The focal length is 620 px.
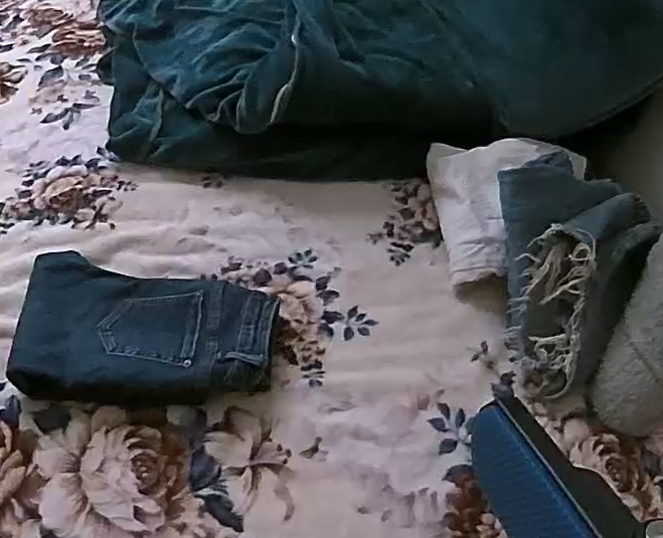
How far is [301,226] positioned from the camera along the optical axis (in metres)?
0.858

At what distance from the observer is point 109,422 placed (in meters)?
0.638

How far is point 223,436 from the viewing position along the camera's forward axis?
25.68 inches

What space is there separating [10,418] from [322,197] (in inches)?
20.71

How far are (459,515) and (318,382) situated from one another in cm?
22.6

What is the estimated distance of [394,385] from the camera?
2.375ft

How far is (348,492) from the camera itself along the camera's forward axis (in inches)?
24.92

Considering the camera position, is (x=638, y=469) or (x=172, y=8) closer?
(x=638, y=469)

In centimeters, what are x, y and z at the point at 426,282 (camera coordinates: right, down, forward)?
(12.8, 1.8, 82.7)

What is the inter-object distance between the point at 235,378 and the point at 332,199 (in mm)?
339

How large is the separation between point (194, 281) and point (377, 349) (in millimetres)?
243

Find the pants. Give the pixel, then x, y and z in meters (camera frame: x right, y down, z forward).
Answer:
(143, 331), at (-0.217, 0.075, 0.689)

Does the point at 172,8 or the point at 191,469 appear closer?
the point at 191,469

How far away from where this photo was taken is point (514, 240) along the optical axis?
2.505 ft

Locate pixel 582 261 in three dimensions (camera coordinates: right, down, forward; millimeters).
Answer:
(310, -4, 713)

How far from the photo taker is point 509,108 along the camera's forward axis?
34.82 inches

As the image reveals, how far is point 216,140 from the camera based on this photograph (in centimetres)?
87.8
